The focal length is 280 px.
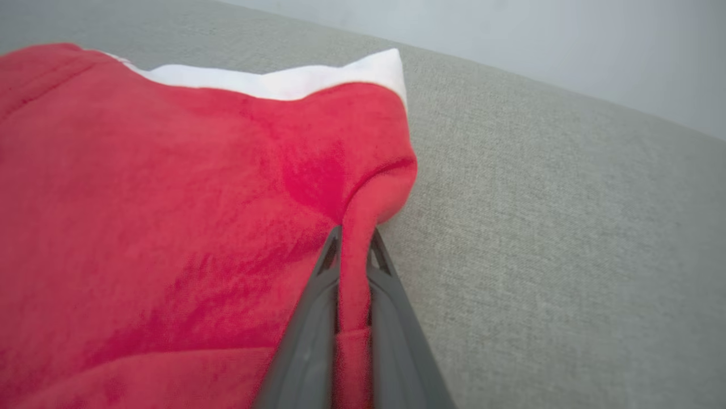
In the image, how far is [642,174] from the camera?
163 millimetres

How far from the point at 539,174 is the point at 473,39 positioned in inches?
11.49

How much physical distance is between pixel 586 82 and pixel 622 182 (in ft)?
0.924

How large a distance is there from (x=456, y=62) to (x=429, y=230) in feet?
0.555

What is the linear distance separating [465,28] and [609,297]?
1.183ft

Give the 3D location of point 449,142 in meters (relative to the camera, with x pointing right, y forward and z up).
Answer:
(0.051, 0.160, 0.049)

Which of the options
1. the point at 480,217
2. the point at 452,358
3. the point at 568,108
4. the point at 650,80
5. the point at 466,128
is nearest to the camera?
the point at 452,358

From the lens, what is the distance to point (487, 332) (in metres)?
0.107

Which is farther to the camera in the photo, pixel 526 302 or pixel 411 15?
pixel 411 15

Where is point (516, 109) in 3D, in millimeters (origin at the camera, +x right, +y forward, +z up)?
(106, 188, 81)

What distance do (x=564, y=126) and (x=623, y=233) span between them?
3.32 inches

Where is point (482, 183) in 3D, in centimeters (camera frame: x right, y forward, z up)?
(6.4, 14.5, 2.3)

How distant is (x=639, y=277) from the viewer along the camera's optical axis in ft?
0.409

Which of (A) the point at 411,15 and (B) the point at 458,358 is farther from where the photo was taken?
(A) the point at 411,15

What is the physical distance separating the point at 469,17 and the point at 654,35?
0.206 m

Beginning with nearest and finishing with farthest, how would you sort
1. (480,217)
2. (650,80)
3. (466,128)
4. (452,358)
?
1. (452,358)
2. (480,217)
3. (466,128)
4. (650,80)

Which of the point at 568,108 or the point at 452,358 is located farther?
the point at 568,108

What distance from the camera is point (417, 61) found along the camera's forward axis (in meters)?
0.213

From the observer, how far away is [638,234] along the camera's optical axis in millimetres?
137

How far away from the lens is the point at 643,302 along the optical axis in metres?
0.118

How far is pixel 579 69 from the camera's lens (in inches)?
13.19

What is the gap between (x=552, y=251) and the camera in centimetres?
12.7

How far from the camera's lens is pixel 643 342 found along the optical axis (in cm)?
11.0
